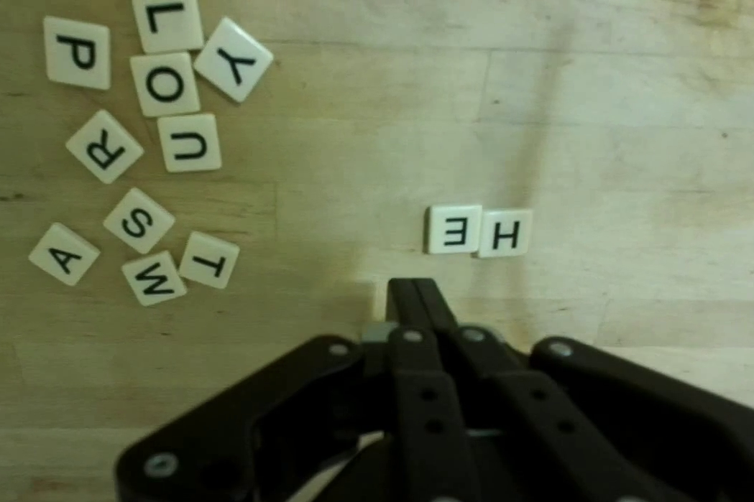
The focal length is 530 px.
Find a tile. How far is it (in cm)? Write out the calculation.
Location: (234, 59)
Edges: (207, 41), (259, 79)
Size in pixels = sqrt((259 - 207)**2 + (79 - 41)**2) = 64 px
Real size ~ 1.9 cm
Distance from the camera = focal length * real size / size in pixels = 530 * 1.9 / 64 = 15.7 cm
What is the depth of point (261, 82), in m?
0.171
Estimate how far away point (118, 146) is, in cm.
17.6
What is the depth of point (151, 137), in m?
0.179
